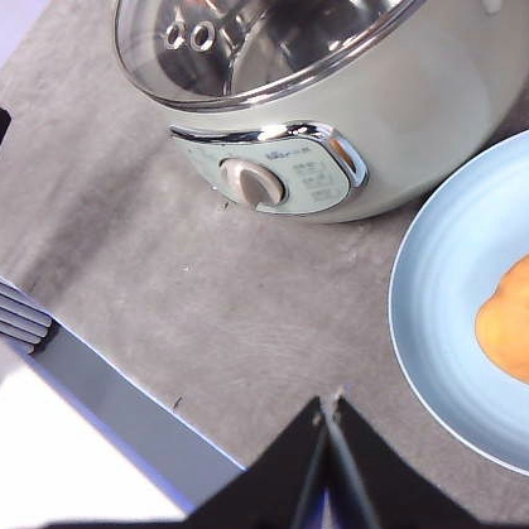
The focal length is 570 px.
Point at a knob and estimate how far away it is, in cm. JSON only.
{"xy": [251, 183], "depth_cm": 32.3}
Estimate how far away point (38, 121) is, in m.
0.636
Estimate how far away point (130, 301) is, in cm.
46.0
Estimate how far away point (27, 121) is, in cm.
64.7
